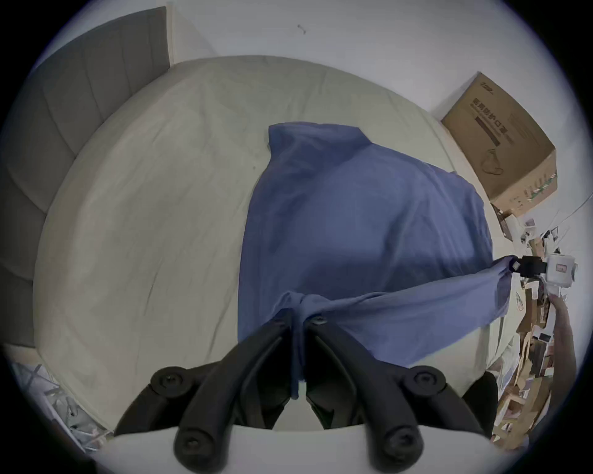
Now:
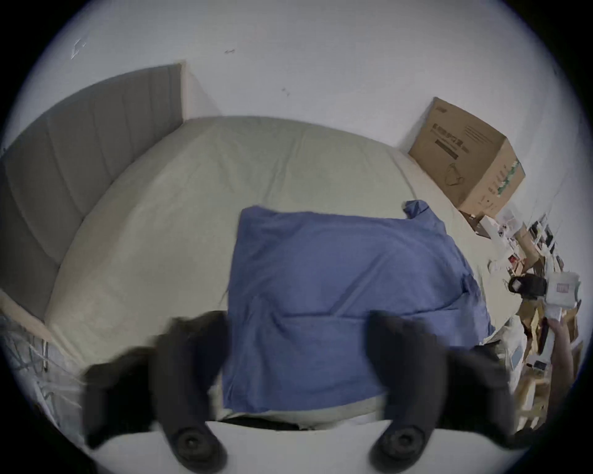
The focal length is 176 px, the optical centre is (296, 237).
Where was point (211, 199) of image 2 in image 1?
[179, 171]
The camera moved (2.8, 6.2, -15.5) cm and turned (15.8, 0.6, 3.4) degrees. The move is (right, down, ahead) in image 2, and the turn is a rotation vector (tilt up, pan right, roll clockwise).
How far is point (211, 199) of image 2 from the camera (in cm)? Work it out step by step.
In image 1: (179, 171)
Lens distortion: too large to triangulate
Depth by eye ≈ 36.3 cm
